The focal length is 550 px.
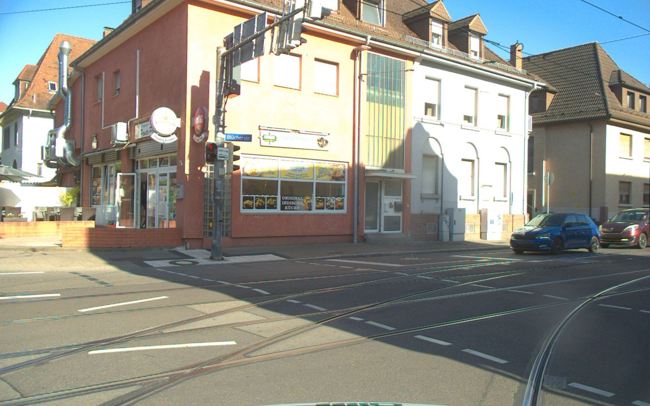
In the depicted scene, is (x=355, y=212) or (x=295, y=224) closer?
(x=295, y=224)

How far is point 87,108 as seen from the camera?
2548 cm

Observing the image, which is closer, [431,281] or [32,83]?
[431,281]

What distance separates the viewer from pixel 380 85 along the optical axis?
71.3 ft

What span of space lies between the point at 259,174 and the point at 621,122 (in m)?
26.8

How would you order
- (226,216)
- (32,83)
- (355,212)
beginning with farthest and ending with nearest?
(32,83)
(355,212)
(226,216)

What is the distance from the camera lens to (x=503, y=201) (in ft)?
91.0

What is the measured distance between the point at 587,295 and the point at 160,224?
557 inches

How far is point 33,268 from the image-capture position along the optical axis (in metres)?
13.1

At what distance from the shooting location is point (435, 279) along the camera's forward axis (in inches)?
450

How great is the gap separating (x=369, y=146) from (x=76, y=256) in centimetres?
1127

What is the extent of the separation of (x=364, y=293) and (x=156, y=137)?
971 cm

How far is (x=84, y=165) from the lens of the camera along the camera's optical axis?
2573cm

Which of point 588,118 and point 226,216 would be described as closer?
point 226,216

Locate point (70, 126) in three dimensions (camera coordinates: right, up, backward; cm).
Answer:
(-1251, 337, -2637)

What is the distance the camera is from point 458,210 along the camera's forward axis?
78.7 feet

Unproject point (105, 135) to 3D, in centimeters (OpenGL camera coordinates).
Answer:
(-959, 263, -2331)

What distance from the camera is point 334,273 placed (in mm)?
12244

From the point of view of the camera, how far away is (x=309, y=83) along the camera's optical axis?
19501mm

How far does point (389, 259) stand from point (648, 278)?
6840 mm

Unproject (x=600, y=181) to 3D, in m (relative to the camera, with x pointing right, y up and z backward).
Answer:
(16.71, 1.10, -33.78)

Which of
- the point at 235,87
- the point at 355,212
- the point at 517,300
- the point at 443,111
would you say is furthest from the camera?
the point at 443,111

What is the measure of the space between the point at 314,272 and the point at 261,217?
5973 mm
